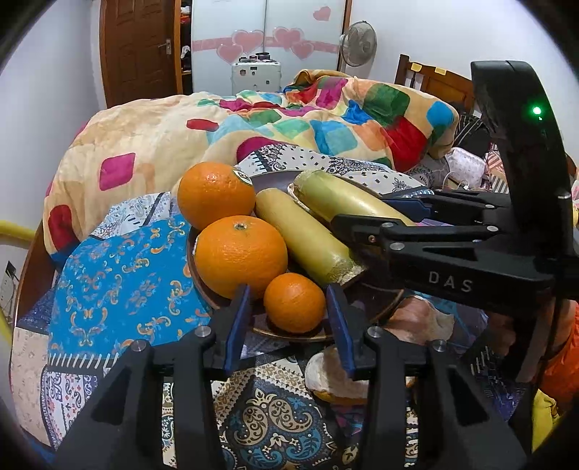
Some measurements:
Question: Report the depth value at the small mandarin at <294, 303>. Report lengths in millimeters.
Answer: 113 mm

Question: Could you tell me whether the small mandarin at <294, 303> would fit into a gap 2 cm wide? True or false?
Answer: false

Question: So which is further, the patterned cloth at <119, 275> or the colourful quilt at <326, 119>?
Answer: the colourful quilt

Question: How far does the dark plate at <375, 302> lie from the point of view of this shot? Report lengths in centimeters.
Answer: 14.1 cm

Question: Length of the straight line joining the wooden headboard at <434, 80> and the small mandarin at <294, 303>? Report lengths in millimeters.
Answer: 1614 mm

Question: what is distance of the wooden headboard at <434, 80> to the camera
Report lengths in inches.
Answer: 37.3 in

